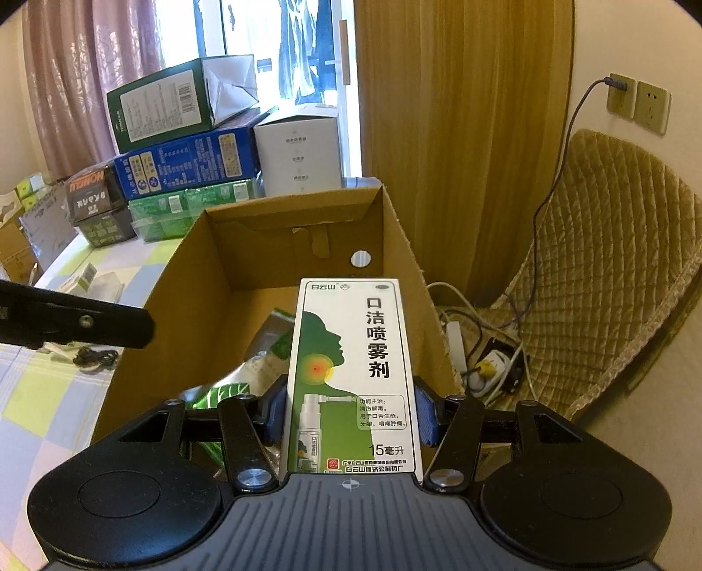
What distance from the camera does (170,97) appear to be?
38.2 centimetres

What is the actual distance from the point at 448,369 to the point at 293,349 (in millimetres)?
87

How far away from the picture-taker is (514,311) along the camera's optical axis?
2.570ft

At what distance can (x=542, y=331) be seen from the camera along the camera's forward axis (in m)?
0.674

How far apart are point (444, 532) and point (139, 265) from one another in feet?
2.029

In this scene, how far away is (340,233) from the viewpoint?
38.1cm

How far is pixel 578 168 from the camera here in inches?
19.85

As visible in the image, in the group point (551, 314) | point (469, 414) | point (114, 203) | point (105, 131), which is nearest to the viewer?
point (469, 414)

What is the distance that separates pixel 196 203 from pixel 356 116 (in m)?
0.364

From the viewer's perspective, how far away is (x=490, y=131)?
612mm

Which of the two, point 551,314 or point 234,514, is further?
point 551,314

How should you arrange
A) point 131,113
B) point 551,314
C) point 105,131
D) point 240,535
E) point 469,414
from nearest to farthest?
point 240,535
point 469,414
point 131,113
point 551,314
point 105,131

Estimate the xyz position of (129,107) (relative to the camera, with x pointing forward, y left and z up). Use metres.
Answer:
(0.382, 0.367, 0.326)

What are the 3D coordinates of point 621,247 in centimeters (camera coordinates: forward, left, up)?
(41.9, -46.8, 9.8)

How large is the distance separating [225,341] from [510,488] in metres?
0.360

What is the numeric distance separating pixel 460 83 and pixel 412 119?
0.134 m

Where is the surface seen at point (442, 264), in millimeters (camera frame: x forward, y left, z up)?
(856, -248, 107)

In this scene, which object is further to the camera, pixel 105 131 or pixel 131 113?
pixel 105 131

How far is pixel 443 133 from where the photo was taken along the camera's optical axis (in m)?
0.620

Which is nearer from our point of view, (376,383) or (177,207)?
(376,383)

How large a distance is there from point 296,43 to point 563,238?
1835 millimetres

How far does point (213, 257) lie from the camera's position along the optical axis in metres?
0.368

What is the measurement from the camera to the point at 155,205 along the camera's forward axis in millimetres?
504
